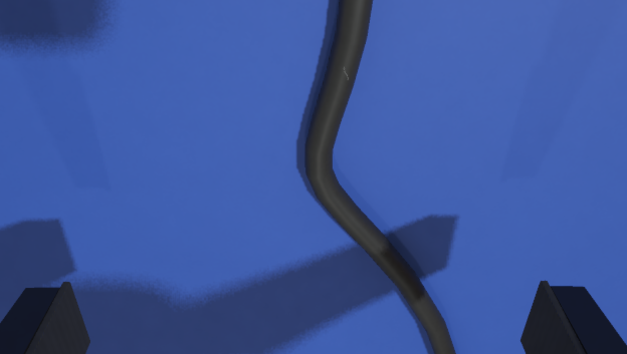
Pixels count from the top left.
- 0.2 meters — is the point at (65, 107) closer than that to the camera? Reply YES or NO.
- YES
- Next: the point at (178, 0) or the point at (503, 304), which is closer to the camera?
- the point at (178, 0)
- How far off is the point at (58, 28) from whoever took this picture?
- 0.092 meters
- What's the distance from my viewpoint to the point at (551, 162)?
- 0.112 meters
